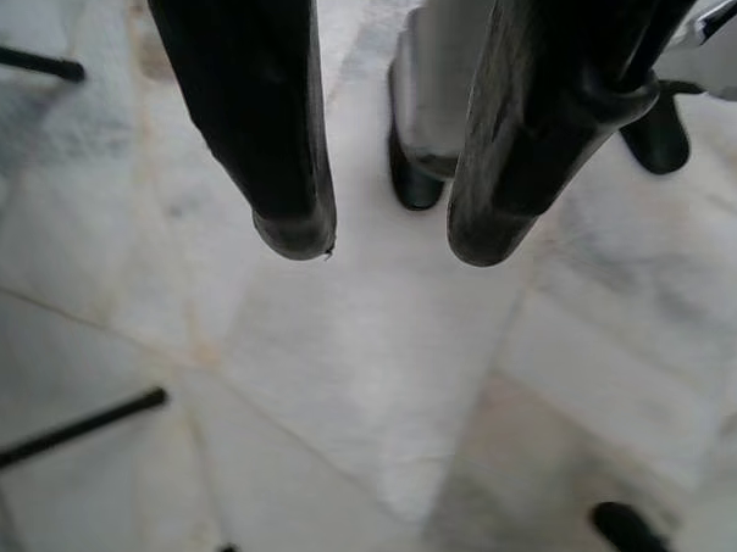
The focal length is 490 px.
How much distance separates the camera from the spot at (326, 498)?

23.2 in, roughly.

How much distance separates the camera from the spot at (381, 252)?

23.0 in, roughly.

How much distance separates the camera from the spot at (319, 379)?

23.2 in, roughly.

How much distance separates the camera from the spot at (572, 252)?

22.9 in, roughly.

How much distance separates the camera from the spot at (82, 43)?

23.4 in, roughly.

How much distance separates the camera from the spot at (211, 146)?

2.5 in, roughly.

